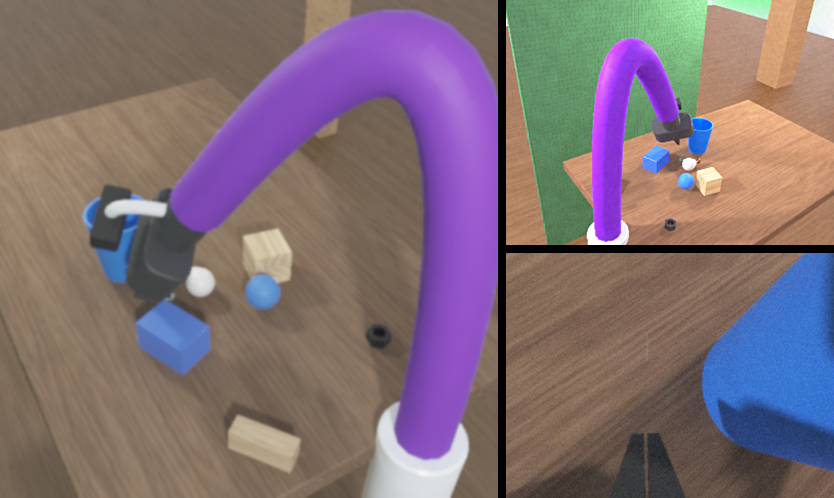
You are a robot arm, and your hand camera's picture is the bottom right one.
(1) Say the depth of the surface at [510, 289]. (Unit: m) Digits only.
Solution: 0.148
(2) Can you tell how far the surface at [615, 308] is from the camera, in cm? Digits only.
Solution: 16.0
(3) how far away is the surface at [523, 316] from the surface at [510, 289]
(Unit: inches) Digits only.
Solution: 0.5
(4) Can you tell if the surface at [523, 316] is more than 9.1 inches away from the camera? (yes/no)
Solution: no
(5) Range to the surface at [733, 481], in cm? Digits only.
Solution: 16.4
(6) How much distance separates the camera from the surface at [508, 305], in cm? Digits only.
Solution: 14.7
